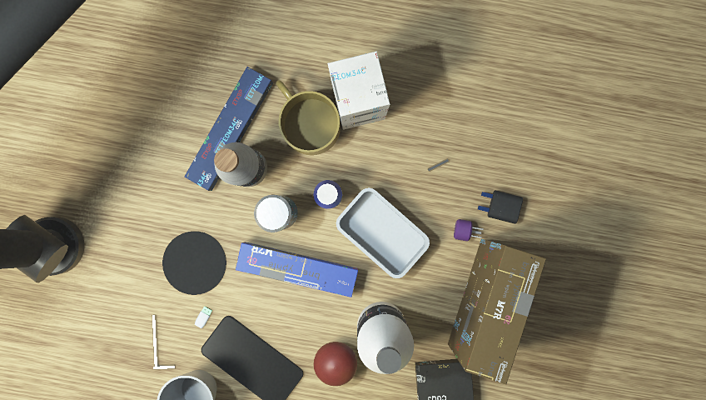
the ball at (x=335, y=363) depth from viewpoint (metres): 1.27
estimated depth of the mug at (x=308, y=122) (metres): 1.33
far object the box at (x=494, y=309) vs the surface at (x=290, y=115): surface at (x=290, y=115)
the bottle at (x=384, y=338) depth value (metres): 1.10
